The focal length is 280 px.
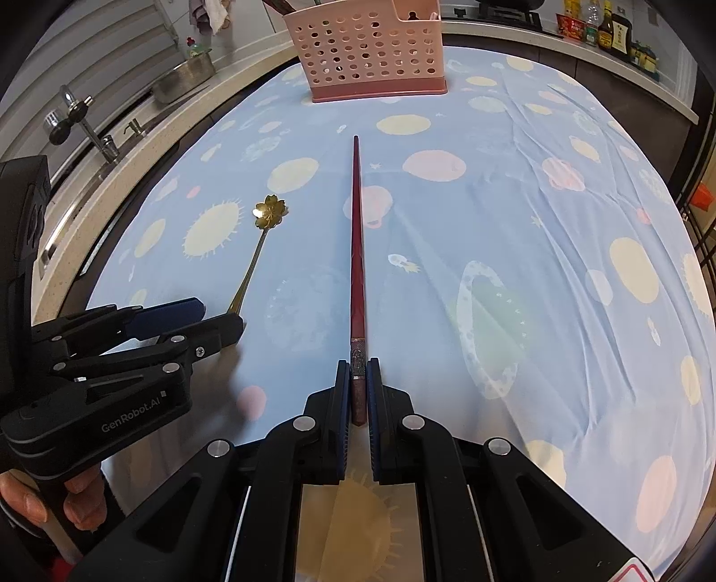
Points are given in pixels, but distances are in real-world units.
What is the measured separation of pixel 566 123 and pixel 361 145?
0.242 metres

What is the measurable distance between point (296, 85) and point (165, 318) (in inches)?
17.97

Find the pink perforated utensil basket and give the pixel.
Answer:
(371,53)

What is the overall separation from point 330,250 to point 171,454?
16.5 centimetres

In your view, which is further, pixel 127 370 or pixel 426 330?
pixel 426 330

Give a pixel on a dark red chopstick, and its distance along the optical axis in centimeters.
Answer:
(357,250), 15.8 centimeters

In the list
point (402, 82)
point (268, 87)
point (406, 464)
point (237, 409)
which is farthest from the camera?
point (268, 87)

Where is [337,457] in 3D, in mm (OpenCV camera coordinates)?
(-6, 42, 66)

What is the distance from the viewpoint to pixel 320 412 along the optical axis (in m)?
0.084

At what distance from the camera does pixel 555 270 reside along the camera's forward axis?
5.10 inches

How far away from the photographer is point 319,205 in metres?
0.190

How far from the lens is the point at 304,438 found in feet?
0.224

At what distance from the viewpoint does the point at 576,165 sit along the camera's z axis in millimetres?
165

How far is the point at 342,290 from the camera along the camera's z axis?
15.2cm

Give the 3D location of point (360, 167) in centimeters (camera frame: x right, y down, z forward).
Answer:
(0.1, -10.6, 20.3)

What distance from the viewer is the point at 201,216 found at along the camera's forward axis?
0.224 metres

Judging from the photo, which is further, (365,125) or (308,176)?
(365,125)

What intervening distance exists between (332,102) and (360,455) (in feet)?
1.246

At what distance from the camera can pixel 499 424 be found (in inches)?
4.04
